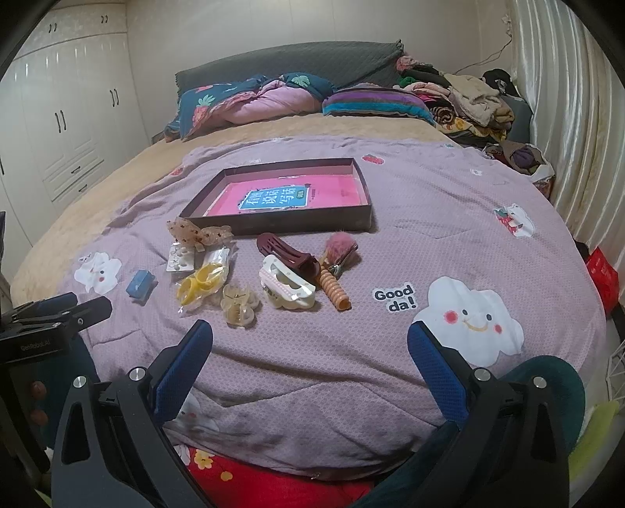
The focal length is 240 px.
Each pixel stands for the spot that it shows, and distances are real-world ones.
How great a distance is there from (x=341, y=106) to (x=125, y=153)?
2.41 meters

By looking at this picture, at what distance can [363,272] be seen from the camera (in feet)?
0.93

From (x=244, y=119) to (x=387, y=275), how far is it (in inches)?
53.86

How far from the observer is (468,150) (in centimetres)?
61.8

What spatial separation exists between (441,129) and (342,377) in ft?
5.74

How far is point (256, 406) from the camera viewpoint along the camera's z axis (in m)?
0.20

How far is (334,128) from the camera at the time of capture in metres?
0.90

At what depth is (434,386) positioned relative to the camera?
0.08m

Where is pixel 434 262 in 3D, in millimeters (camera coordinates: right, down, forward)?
(160, 8, 279)

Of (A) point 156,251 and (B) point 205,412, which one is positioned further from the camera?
(A) point 156,251

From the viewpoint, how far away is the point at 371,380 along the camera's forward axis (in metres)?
0.20

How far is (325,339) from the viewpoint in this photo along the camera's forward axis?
0.22 metres

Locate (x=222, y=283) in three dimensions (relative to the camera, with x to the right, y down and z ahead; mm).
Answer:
(-97, 30, 251)

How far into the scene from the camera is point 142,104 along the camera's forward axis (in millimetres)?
1899

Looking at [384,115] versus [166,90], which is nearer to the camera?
[384,115]

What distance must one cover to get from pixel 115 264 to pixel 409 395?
0.50 m

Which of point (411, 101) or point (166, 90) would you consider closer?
point (411, 101)
